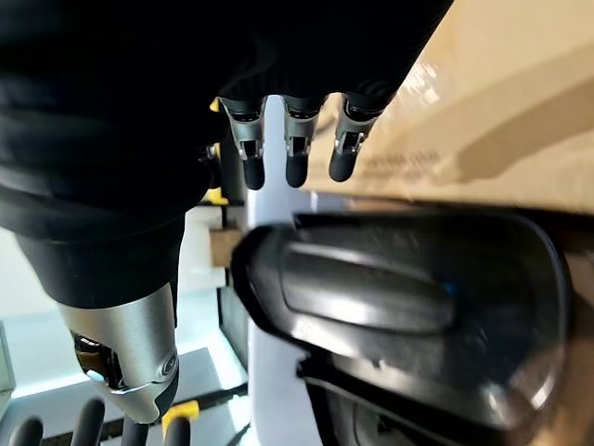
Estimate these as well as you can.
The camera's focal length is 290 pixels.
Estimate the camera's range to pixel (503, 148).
approximately 17 centimeters
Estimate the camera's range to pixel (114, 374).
approximately 9 centimeters
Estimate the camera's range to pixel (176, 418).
approximately 16 centimeters
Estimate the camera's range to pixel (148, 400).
approximately 10 centimeters
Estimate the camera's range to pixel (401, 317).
approximately 25 centimeters
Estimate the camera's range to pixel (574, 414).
approximately 17 centimeters
